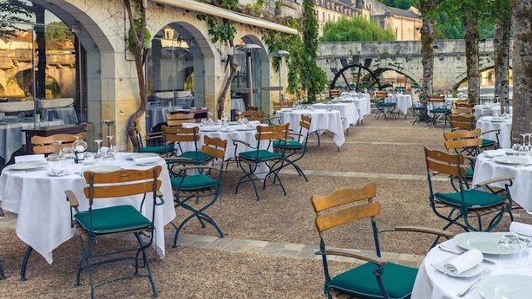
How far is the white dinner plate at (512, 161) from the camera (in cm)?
425.8
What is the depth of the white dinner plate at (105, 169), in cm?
386.3
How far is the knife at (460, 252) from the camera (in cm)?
208.4
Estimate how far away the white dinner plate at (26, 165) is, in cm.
392.6
